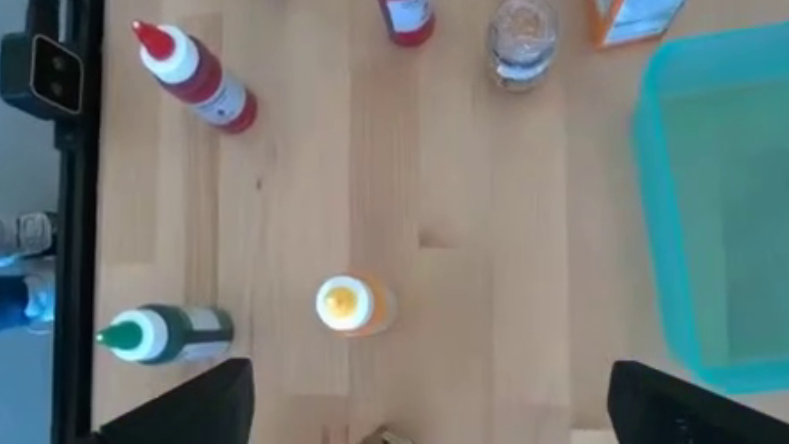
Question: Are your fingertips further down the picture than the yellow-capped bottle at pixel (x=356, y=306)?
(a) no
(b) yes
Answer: b

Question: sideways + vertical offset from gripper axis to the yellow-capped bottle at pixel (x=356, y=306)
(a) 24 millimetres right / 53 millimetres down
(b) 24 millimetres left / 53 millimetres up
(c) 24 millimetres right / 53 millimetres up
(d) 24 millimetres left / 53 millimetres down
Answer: d

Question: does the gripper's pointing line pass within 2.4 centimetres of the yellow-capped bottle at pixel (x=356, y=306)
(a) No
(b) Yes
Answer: a

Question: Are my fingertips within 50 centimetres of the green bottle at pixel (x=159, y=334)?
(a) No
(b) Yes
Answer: b

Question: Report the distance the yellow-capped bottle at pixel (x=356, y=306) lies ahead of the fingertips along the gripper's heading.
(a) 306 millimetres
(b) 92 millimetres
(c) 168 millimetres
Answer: c

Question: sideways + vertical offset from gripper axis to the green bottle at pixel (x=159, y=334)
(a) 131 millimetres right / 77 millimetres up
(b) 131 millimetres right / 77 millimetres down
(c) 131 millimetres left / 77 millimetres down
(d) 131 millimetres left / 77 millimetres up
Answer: c

